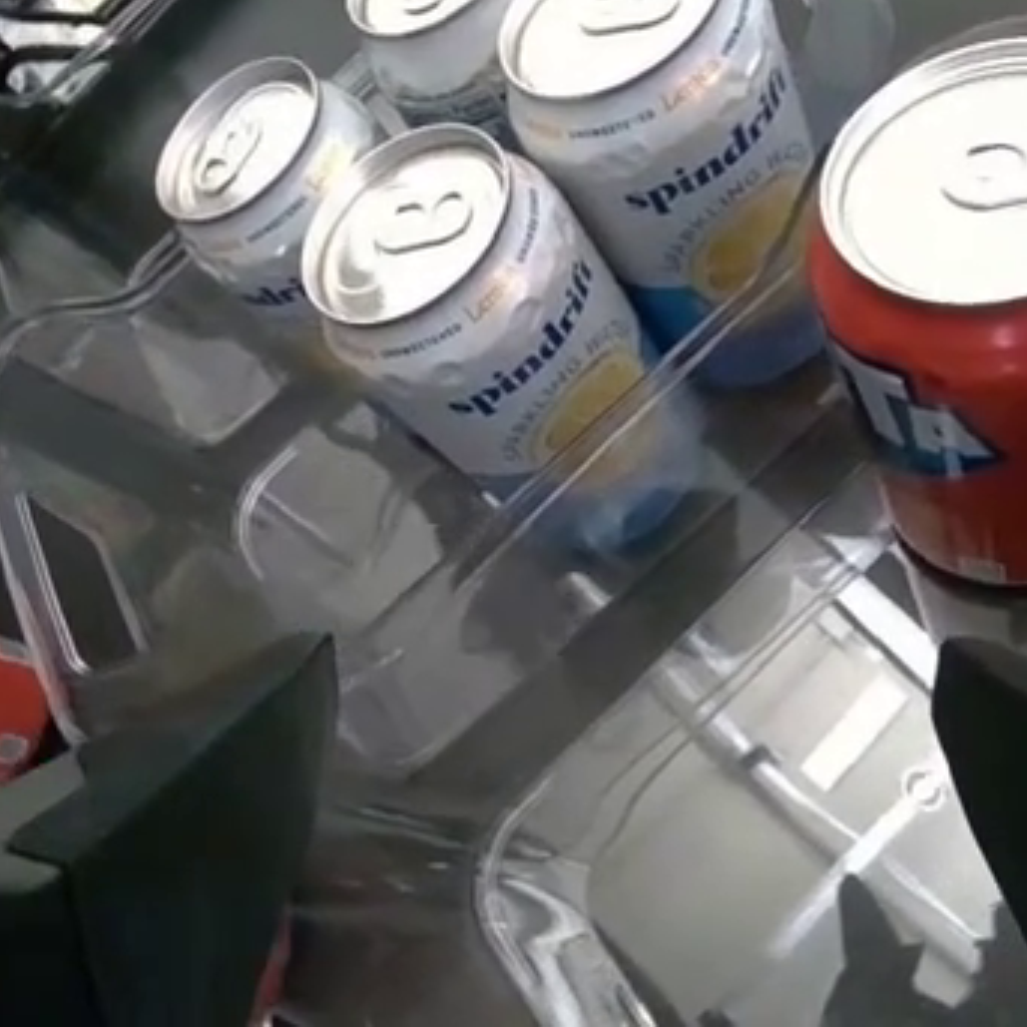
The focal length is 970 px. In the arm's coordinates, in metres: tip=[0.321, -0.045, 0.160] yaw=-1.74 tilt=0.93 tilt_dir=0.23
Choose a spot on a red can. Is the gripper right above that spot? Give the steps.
Red can: pixel (1016, 208)
Going straight down, the gripper lands at: (897, 836)
Gap right in the image ≈ 0.051 m
Gap up in the image ≈ 0.079 m
Image right, in the arm's axes = (cos(yaw), sin(yaw)) = (cos(-1.74), sin(-1.74)) = (-0.168, -0.986)
Image up, in the arm's axes = (-sin(yaw), cos(yaw)) = (0.986, -0.168)
Move = gap right · image right + gap up · image up = 0.051 · (-0.168, -0.986) + 0.079 · (0.986, -0.168) = (0.069, -0.064) m
Target = tip + move = (0.321, -0.045) + (0.069, -0.064) = (0.390, -0.109) m
Length of the move = √(0.069² + (-0.064)²) = 0.094 m
Lined up (within 0.02 m)? 0.094 ≥ 0.02, so no
